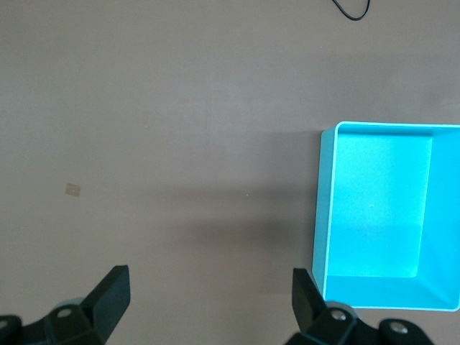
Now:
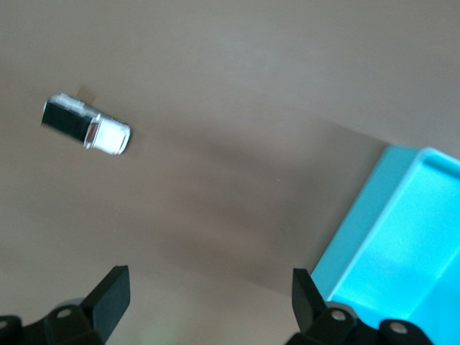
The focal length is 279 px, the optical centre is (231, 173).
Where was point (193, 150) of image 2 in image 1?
[169, 198]
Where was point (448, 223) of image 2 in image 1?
[404, 174]
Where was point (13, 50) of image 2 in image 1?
[7, 177]
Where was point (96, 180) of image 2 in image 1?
[101, 254]
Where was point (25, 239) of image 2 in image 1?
hidden
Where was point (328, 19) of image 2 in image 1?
[229, 61]
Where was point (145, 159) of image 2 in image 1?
[134, 221]
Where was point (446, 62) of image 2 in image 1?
[332, 55]
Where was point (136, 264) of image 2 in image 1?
[160, 316]
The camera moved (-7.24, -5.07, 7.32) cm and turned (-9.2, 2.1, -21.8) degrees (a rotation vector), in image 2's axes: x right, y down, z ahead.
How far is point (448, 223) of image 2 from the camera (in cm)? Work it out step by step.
Same point in image 1: (404, 174)
Lens distortion: small
With the camera's turn undone = (404, 174) rotated by (9.2, -2.1, 21.8) degrees = (385, 191)
Shift in x = 385 − 448 = -63 px
Pixels from centre = 385 − 231 = 154 px
Depth = (focal length × move right − pixels from centre × move ahead) / shift = (279 × (-7.24) − 154 × 7.32) / (-63) = (-2019.96 − 1127.28) / (-63) = -3147.24 / (-63) = 50.0 cm
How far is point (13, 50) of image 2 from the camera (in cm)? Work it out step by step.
Same point in image 1: (7, 177)
Lens distortion: small
With the camera's turn undone = (7, 177) rotated by (9.2, -2.1, 21.8) degrees = (6, 41)
Shift in y = 41 − 50 = -9 px, too small to triangulate
Depth ≈ 44.8 cm
